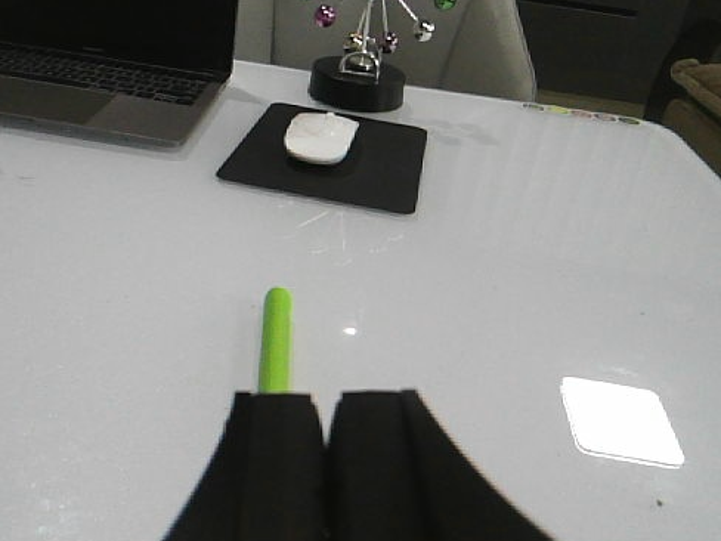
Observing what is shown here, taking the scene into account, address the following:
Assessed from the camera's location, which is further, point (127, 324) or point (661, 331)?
point (661, 331)

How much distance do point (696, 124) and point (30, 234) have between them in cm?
143.0

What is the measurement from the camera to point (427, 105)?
82.2 centimetres

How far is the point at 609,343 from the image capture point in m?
0.461

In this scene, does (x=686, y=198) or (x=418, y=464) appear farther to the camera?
(x=686, y=198)

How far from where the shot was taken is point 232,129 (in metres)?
0.674

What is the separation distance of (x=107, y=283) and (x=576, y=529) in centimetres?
28.5

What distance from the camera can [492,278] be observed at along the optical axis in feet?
1.666

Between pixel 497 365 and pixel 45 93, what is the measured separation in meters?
0.485

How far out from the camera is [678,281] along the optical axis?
1.788 feet

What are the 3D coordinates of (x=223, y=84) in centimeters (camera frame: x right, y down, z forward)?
(-14.4, -19.6, 75.6)

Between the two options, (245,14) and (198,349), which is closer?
(198,349)

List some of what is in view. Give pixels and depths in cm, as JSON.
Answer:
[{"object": "green marker", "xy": [274, 340], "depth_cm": 38.9}]

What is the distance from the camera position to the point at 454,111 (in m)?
0.820

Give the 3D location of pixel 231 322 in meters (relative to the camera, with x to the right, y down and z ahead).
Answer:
(-0.075, 0.030, 0.416)

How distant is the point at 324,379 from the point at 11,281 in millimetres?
194

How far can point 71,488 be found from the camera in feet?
0.989

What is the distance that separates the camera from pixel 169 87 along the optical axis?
2.355 ft
